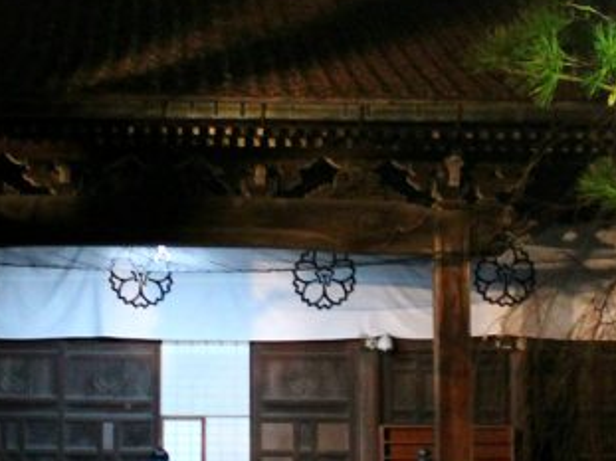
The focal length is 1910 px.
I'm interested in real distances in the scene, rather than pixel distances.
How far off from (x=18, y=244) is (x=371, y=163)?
3.32 meters

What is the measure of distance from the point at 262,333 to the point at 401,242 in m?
4.83

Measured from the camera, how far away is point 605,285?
18799mm

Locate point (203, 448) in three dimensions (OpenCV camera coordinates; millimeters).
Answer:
(-1294, 2673, 23542)

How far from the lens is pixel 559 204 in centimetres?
1743

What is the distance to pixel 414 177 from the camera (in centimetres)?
1754

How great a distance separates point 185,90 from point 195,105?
36cm

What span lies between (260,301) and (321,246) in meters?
4.54

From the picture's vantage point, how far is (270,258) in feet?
73.0

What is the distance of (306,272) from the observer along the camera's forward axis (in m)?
22.1

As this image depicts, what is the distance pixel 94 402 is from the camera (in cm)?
2323

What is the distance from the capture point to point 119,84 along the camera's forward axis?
659 inches

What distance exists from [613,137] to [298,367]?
762cm

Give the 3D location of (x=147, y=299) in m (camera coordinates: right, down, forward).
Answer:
(-1.71, 0.74, 20.39)

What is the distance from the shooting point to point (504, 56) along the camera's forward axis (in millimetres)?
11876

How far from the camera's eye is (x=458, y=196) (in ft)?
57.4

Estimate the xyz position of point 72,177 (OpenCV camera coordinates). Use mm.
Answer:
(-2158, -489, 17403)

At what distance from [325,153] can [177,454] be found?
7.56 m
